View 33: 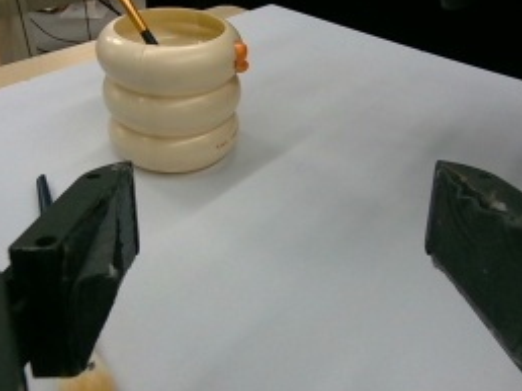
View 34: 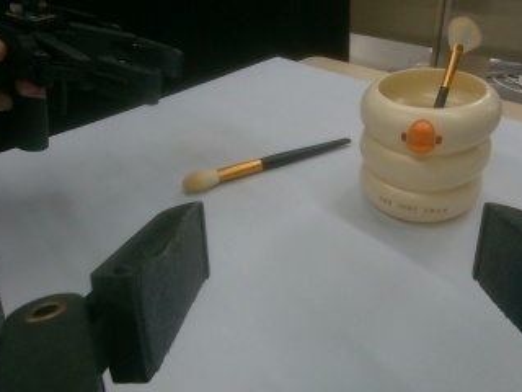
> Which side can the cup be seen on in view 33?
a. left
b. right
a
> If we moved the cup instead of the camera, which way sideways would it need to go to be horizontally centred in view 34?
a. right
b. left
b
